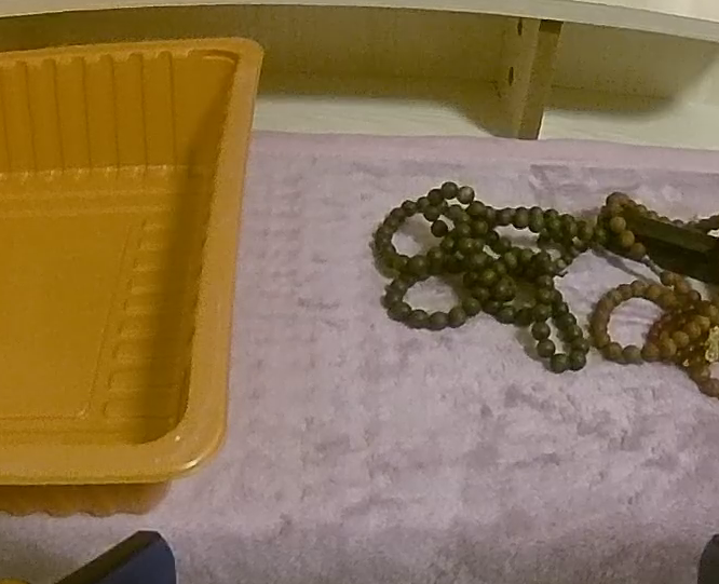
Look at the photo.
In the actual world, the spot at pixel (x=313, y=16) is how far from the spot at pixel (x=473, y=165)?
a) 0.15 m
b) 0.08 m

a

how far behind the spot at pixel (x=126, y=109), depth-wise, is the spot at pixel (x=313, y=16)?
a) 0.53 m
b) 0.09 m
c) 0.16 m
d) 0.29 m

b

is the spot at pixel (x=415, y=22) closer than 1 m to the camera
a) No
b) Yes

b

Give the depth of the spot at pixel (x=316, y=389) relative to the camera.
a) 0.31 m
b) 0.19 m

a

What's the distance between the spot at pixel (x=466, y=429) and the spot at pixel (x=499, y=404)? Round it.

0.02 m

Let me know the depth of the spot at pixel (x=473, y=165).
a) 0.82 m
b) 0.44 m

b

